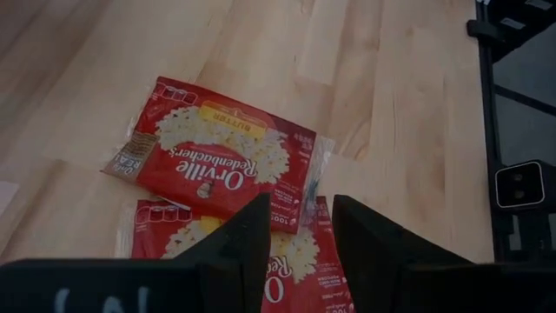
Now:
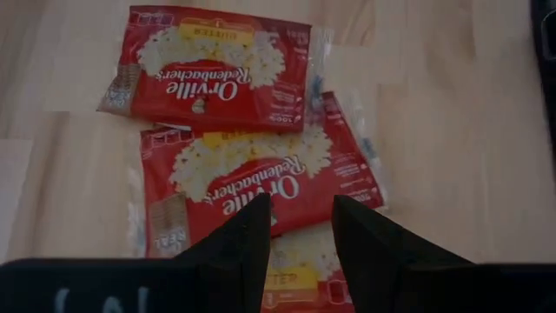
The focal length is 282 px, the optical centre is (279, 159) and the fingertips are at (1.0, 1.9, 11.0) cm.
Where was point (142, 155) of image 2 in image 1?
[136, 226]
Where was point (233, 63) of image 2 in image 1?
[243, 154]
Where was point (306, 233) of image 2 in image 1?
out of view
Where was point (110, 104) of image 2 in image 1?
[117, 169]
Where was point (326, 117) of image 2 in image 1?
[317, 222]
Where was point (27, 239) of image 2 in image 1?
out of view
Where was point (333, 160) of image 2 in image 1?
[318, 268]
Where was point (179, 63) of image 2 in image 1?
[193, 143]
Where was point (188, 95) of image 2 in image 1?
[196, 177]
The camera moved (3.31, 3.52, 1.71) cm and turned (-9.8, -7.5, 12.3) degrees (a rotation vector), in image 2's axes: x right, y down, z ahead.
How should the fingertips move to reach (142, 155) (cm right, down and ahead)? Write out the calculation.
Same point in image 1: (136, 226)
Lens distortion: small
Without the rotation = (136, 226) rotated by (9.8, 7.5, -12.3) degrees = (194, 197)
Shift in x = 194 − 142 = 52 px
Pixels from centre = 194 − 279 = -85 px
Depth = (focal length × move right − pixels from centre × move ahead) / shift = (282 × 3.31 − (-85) × 1.71) / 52 = (933.42 − (-145.35)) / 52 = 1078.77 / 52 = 20.7 cm
Right of the camera = (x − centre x) × depth / focal length = (142 − 279) × 20.7 / 282 = -10.1 cm
Down from the camera = (y − centre y) × depth / focal length = (155 − 159) × 20.7 / 282 = -0.3 cm
Offset = (right, down, depth) − fingertips = (-10.1, -0.3, 20.7) − (1.0, 1.9, 11.0) = (-11.1, -2.2, 9.7) cm
Between the fingers? no
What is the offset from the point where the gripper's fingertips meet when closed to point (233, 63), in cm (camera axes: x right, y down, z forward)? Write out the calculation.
Same point in image 1: (243, 154)
Lens distortion: small
Without the rotation = (243, 154) rotated by (9.8, 7.5, -12.3) degrees = (274, 110)
Shift in y = 110 − 63 = 47 px
Pixels from centre = 110 − 159 = -49 px
Depth = (focal length × move down − pixels from centre × move ahead) / shift = (282 × 3.52 − (-49) × 1.71) / 47 = (992.64 − (-83.79)) / 47 = 1076.43 / 47 = 22.9 cm
Right of the camera = (x − centre x) × depth / focal length = (233 − 279) × 22.9 / 282 = -3.7 cm
Down from the camera = (y − centre y) × depth / focal length = (63 − 159) × 22.9 / 282 = -7.8 cm
Offset = (right, down, depth) − fingertips = (-3.7, -7.8, 22.9) − (1.0, 1.9, 11.0) = (-4.7, -9.7, 11.9) cm
Between the fingers? no
